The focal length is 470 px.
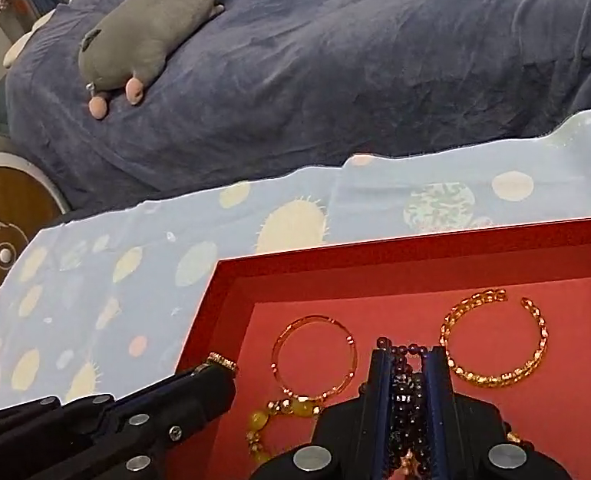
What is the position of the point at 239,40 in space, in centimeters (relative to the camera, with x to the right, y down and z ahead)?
(-13.4, -41.1, 93.4)

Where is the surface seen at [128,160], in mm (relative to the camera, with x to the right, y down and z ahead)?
(-399, -183, 1065)

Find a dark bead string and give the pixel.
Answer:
[408,408]

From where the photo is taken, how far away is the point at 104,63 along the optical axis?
3.250 feet

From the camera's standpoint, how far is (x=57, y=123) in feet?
3.644

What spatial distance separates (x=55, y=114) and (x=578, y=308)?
4.059 feet

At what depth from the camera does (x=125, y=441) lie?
0.122 m

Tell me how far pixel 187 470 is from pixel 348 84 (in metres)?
0.669

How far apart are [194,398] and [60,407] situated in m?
0.056

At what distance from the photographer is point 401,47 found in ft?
2.325

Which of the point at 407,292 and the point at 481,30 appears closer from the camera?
the point at 407,292

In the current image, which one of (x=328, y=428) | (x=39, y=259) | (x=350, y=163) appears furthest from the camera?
(x=39, y=259)

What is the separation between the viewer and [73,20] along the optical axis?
3.963ft

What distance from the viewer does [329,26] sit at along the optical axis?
0.790 meters

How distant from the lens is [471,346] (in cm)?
23.9

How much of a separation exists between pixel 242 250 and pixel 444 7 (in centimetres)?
54.7

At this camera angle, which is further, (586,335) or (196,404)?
(586,335)

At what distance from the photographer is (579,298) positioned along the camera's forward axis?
22.2cm
